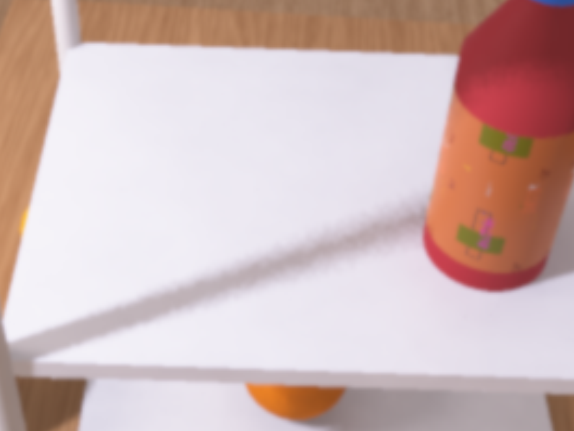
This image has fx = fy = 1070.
Question: Could you figure out which of point <11, 92> and the bottle at <516, 126> is farther away?
Answer: point <11, 92>

Question: Could you figure out which of point <375, 416> and point <74, 46> is farther away?
Answer: point <375, 416>

Question: Could you figure out which of point <105, 20> and point <421, 312> is farther away?
Answer: point <105, 20>

